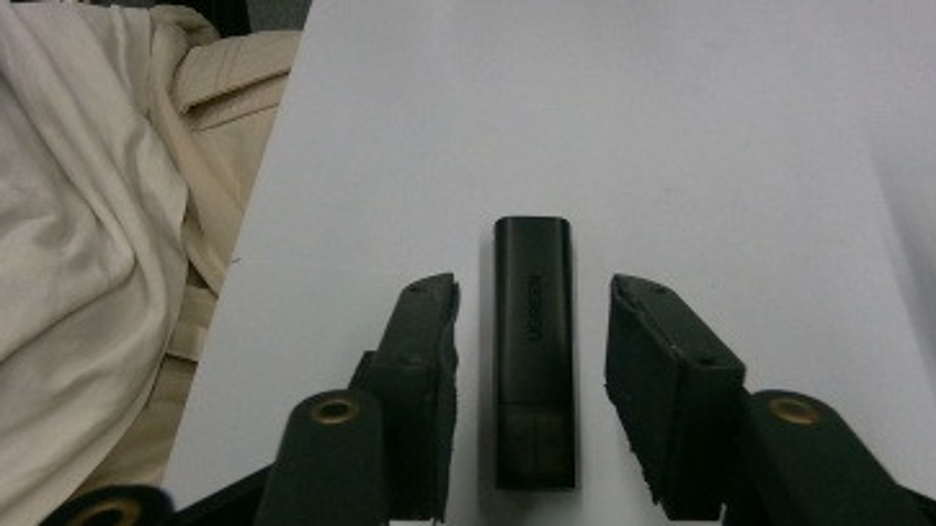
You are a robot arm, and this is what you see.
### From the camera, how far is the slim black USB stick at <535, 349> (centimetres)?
Around 12.0 centimetres

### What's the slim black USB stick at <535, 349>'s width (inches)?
Around 0.6 inches

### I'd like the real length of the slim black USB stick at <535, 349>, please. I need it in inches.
Around 2.4 inches

